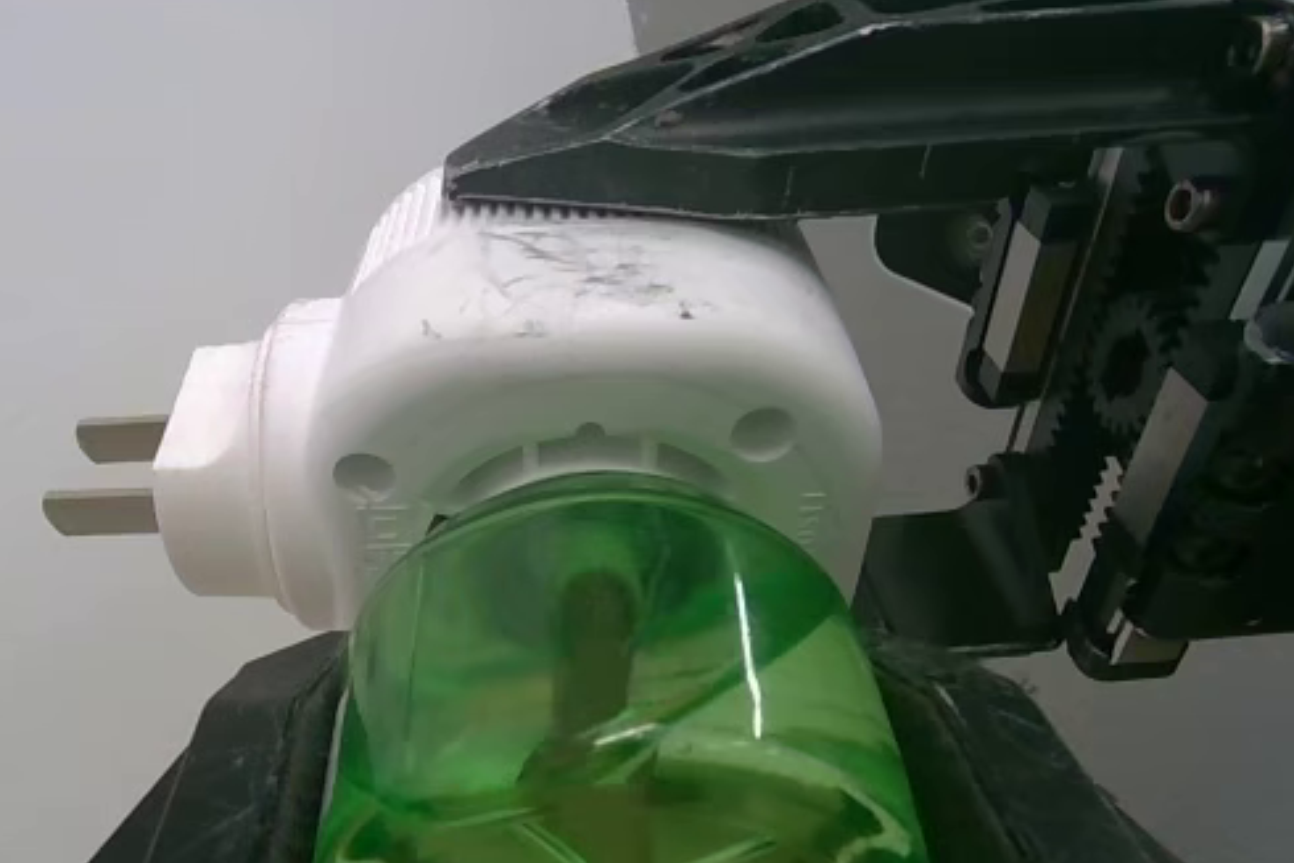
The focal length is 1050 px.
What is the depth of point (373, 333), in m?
0.079
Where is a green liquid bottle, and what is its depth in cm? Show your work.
Pixel: (613, 771)
Edges: (334, 769), (904, 769)
Span in the image = 904 - 334 = 570 px
Real span ≈ 3.7 cm
Distance = focal length × real span / span in the image = 1050 × 3.7 / 570 = 6.8 cm
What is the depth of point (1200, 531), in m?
0.097
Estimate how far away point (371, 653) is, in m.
0.077
